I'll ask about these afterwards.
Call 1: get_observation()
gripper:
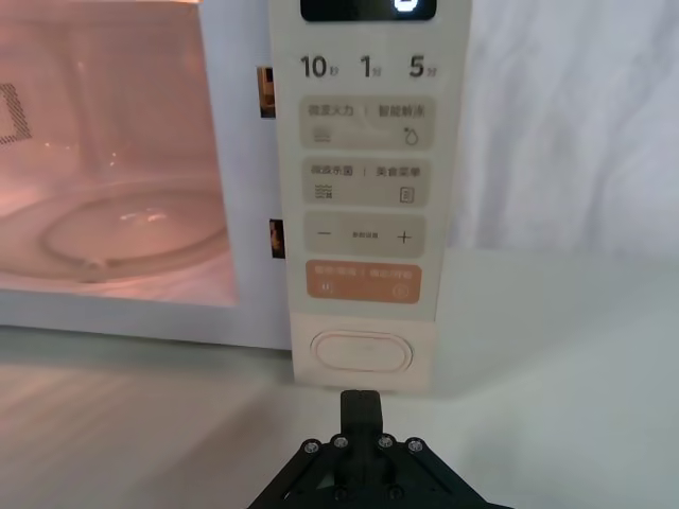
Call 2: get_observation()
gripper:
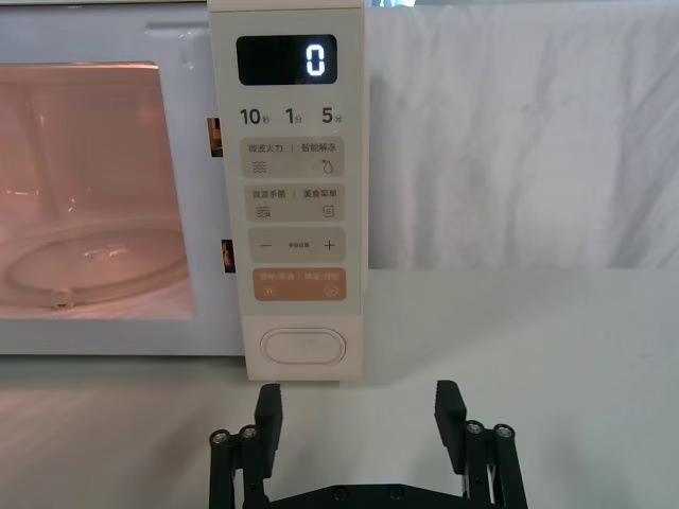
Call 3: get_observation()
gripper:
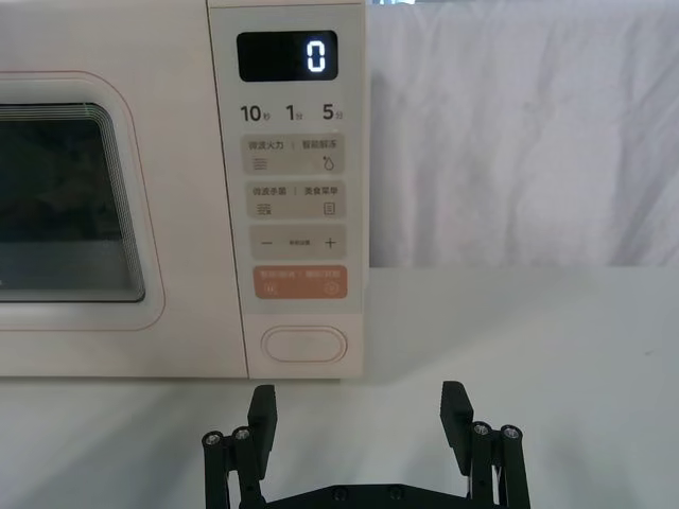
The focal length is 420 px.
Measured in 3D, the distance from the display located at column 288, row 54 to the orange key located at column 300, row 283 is 13 centimetres.
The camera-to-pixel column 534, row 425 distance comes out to 27 centimetres.
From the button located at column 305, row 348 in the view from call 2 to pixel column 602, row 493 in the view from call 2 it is 19 centimetres.
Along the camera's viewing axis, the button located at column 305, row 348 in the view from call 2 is 28 centimetres out.
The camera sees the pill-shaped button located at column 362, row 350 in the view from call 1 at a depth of 24 centimetres.
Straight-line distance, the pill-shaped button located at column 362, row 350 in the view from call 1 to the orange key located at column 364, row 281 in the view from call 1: 5 centimetres.
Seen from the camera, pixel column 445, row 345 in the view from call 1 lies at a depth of 31 centimetres.
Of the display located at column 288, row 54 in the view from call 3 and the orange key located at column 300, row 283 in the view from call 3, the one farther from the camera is the orange key.
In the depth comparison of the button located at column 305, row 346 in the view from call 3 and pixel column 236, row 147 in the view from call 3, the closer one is pixel column 236, row 147 in the view from call 3.
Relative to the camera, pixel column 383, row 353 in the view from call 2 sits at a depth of 35 centimetres.
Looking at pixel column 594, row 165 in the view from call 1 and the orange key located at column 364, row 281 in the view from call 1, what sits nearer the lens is the orange key located at column 364, row 281 in the view from call 1.
